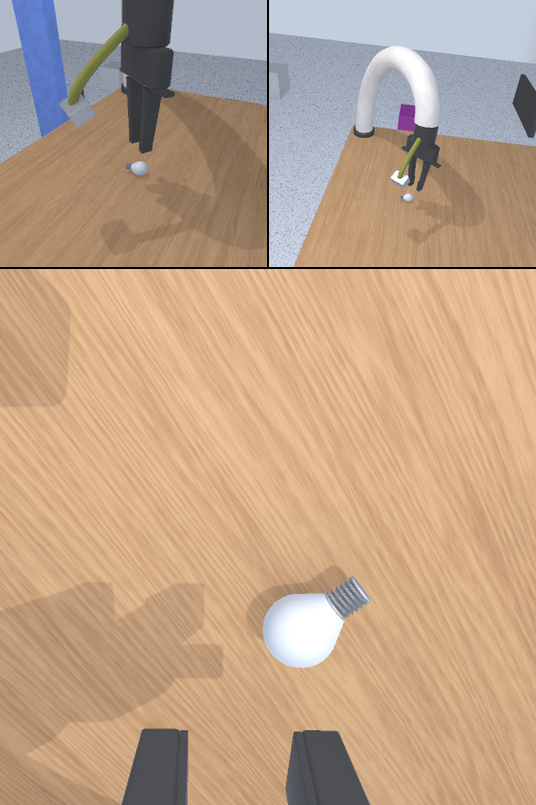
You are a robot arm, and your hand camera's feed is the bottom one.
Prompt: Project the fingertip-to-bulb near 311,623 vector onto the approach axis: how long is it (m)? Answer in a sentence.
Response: Along the tool axis, the bulb near 311,623 sits beyond the tool tip by 0.063 m.

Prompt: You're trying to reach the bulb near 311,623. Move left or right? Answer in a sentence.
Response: Measured against the claw, the bulb near 311,623 lies right.

